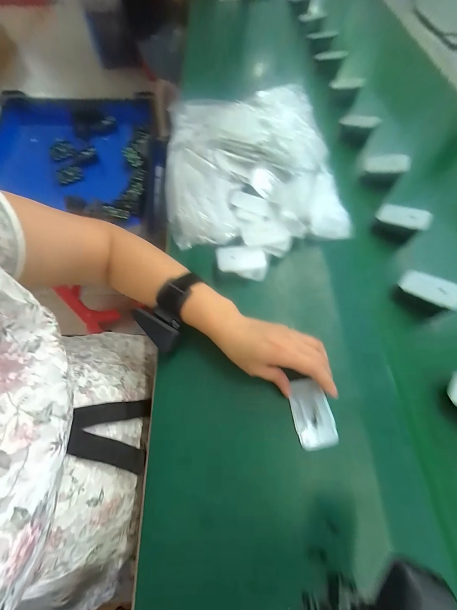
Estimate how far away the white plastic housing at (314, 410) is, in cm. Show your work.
Edge pixels: (304, 378), (321, 449)
Physical size ~ 8.5 cm
Size in pixels = sqrt((321 - 304)**2 + (449 - 378)**2) = 73 px
Focal length ~ 240 px
Depth = focal length * physical size / size in pixels = 240 * 8.5 / 73 = 27.9 cm
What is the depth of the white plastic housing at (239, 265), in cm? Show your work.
Edge pixels: (215, 255), (268, 266)
Physical size ~ 8.0 cm
Size in pixels = sqrt((268 - 215)**2 + (266 - 255)**2) = 54 px
Depth = focal length * physical size / size in pixels = 240 * 8.0 / 54 = 35.6 cm
